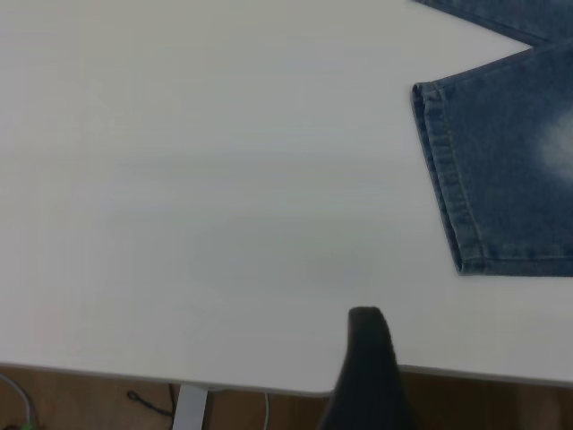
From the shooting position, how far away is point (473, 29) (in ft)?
1.540

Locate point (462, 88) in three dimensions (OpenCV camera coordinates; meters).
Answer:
(0.137, -0.108, 0.446)

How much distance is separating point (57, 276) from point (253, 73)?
0.729ft

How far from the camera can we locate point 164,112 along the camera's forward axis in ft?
1.474

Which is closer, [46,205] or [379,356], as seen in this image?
[379,356]

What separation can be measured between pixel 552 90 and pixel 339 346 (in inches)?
10.59

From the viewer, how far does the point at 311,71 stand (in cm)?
45.9

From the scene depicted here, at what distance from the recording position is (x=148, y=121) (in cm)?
44.7

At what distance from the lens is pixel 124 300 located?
0.396 m

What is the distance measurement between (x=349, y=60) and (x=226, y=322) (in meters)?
0.238

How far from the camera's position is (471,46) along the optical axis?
0.463m

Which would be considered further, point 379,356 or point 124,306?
point 124,306

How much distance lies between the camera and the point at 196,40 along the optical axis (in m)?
0.472

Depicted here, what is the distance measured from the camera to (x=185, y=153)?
1.431 ft

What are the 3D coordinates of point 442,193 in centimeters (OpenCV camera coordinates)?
(11.3, -2.1, 41.5)

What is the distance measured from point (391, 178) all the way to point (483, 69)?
0.405ft

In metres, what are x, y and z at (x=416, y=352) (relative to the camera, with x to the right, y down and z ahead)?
(0.084, 0.089, 0.373)

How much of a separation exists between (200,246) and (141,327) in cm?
7.1

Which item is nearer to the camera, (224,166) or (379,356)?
(379,356)

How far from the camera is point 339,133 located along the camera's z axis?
439mm

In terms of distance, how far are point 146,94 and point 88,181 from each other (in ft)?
0.286
